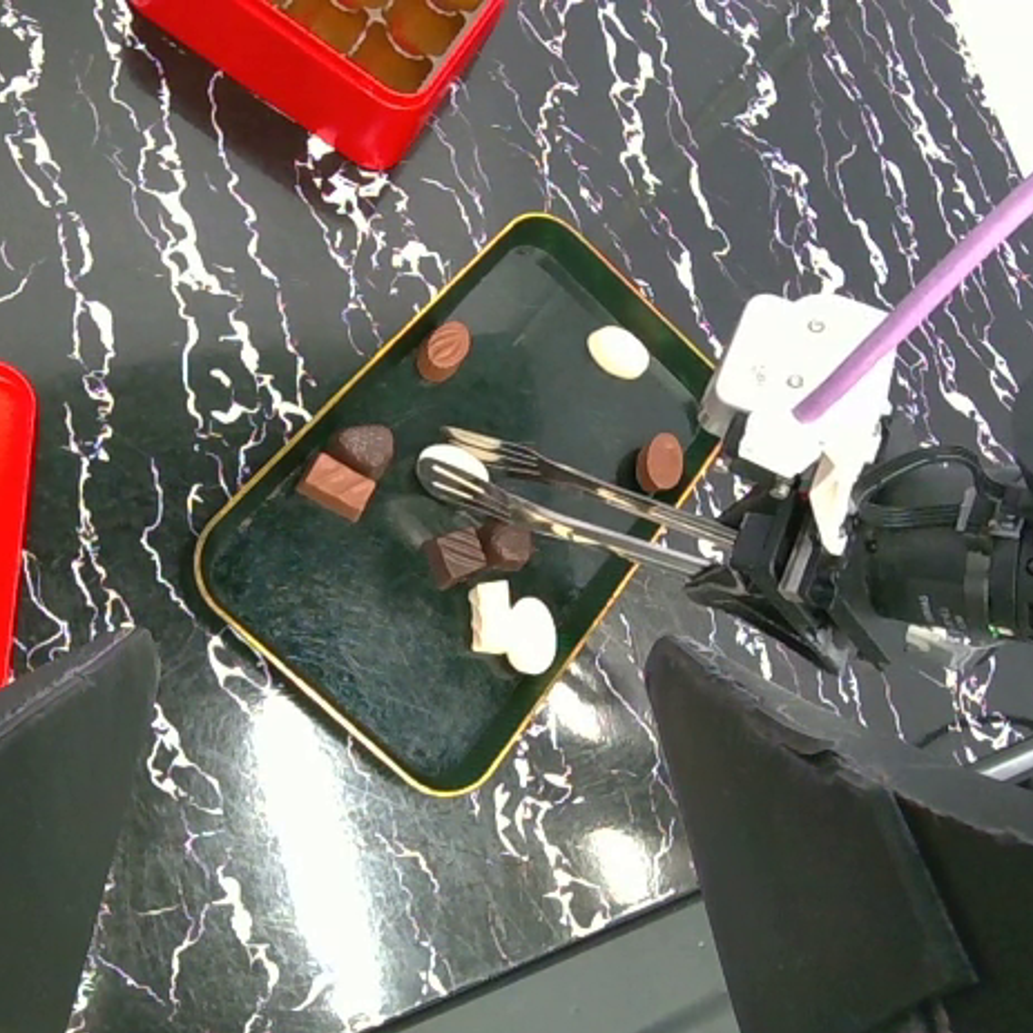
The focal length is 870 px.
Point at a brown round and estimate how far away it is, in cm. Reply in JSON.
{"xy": [442, 349], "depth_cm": 47.8}
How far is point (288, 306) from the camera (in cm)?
47.4
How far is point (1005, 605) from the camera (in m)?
0.273
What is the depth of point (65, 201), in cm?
44.7
